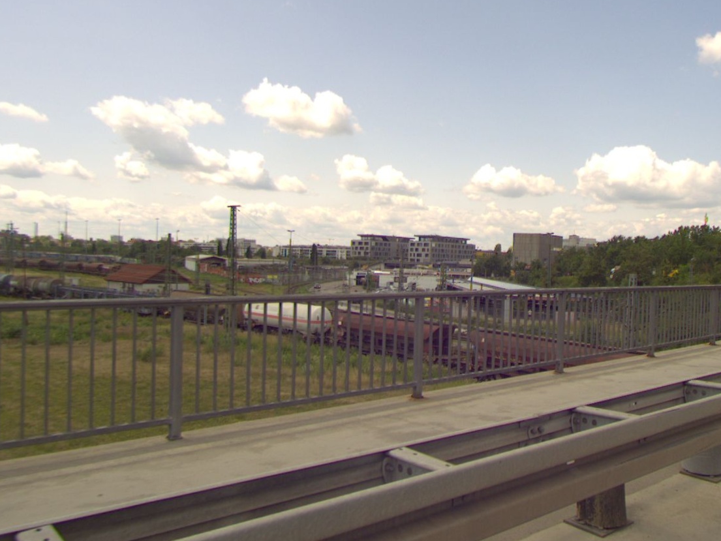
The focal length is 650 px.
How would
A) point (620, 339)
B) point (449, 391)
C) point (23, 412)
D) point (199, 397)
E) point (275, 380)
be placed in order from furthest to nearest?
1. point (275, 380)
2. point (449, 391)
3. point (199, 397)
4. point (23, 412)
5. point (620, 339)

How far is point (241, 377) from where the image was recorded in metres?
50.4

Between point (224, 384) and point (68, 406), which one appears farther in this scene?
point (224, 384)

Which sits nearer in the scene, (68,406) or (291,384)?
(68,406)

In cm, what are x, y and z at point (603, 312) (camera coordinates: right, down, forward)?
(321, 54, 830)

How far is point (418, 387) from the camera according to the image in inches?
1882

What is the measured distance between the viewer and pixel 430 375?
5022 centimetres

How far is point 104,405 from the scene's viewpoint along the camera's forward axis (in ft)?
137

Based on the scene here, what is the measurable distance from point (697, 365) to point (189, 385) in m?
43.4

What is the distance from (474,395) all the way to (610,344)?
38.1 meters

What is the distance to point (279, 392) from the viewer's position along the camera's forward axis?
151 feet

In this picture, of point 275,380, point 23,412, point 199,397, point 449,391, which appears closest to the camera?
point 23,412

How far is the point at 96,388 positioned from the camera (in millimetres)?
46547

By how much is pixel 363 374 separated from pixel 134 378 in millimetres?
17138

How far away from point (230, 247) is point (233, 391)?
24.3 metres

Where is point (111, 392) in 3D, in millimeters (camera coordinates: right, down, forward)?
(-16636, 7897, 45340)

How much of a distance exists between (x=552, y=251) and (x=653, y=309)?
182 feet

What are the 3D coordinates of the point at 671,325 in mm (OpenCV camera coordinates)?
(4712, 806, 9457)

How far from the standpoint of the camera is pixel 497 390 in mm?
45184

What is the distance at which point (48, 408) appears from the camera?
40702mm

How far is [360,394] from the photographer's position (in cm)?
4604

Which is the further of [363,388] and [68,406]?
[363,388]

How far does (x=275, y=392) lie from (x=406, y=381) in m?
10.0
